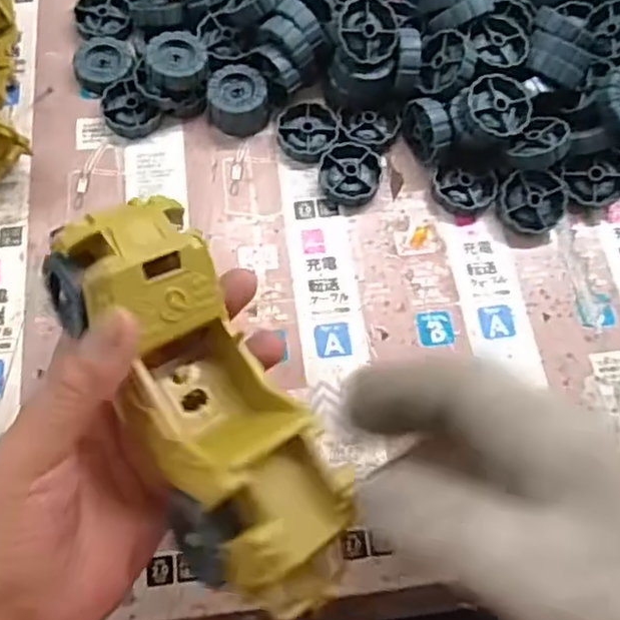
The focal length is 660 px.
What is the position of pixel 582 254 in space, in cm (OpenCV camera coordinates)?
(16.5, -3.5, 40.2)

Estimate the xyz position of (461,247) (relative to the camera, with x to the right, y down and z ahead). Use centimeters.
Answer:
(9.2, -4.0, 40.0)

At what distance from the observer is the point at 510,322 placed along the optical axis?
38.5 cm

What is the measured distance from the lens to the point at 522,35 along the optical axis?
0.40m

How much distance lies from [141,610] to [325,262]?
0.671 ft

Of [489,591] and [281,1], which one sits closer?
[489,591]

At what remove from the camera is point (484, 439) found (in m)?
0.25

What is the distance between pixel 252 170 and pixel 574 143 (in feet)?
0.66

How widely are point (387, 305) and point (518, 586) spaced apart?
0.622 feet

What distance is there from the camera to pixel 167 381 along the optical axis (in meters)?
0.28

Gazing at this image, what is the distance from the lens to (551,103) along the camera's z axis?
402 mm

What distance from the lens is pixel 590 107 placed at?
0.40 m

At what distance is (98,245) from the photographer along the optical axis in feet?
0.86

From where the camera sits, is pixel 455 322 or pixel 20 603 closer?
pixel 20 603

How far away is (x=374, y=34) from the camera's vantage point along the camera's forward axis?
0.39 m

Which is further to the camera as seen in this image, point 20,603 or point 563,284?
point 563,284

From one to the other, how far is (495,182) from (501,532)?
24.0 cm

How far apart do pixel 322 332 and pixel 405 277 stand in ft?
0.20

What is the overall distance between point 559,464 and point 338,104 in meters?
0.27

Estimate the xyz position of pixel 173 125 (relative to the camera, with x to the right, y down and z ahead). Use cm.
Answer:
(-8.9, -12.2, 41.7)

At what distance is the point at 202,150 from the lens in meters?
0.41
